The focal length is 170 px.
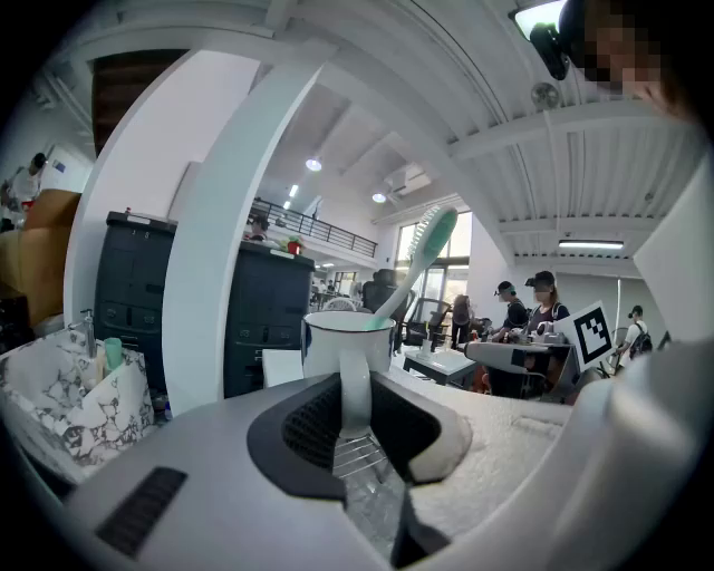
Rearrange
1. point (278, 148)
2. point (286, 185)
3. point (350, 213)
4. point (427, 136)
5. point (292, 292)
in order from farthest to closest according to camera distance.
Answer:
point (350, 213)
point (286, 185)
point (278, 148)
point (427, 136)
point (292, 292)

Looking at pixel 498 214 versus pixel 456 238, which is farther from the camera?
pixel 456 238

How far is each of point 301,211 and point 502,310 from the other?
742.7 cm

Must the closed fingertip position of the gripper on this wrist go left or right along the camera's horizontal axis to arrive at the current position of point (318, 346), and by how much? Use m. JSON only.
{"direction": "left", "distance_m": 0.033}

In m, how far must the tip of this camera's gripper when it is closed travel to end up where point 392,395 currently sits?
0.034

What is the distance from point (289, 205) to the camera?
5848 millimetres

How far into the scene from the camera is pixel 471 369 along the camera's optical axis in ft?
4.172

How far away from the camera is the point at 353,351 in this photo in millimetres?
107

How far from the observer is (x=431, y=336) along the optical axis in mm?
1430

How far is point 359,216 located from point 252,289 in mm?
7061

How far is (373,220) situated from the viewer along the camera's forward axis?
7.443 m

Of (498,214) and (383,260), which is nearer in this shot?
(498,214)

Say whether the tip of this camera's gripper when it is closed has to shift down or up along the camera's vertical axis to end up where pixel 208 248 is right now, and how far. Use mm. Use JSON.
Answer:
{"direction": "up", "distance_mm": 183}

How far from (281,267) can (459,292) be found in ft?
18.467

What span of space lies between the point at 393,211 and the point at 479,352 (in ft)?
24.708

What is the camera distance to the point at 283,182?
17.386 feet

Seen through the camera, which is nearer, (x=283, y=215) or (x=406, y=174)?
(x=406, y=174)

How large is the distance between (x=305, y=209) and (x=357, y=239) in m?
2.549

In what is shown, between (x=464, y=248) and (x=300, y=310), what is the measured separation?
574.4cm

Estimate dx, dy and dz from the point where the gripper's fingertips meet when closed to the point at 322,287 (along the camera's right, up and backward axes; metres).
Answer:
(-1.389, -0.005, -6.765)

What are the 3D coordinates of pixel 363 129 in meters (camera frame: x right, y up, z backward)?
(0.199, 4.541, -3.846)

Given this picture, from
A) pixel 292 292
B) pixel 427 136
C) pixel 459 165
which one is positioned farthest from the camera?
pixel 459 165

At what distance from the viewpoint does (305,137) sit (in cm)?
424.2

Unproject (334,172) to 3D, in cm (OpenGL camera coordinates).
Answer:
(-85.2, 437.5, -572.2)

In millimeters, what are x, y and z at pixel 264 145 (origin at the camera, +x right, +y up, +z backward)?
(-369, 569, -512)

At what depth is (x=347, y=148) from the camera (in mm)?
4576

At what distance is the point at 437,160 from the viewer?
138.8cm
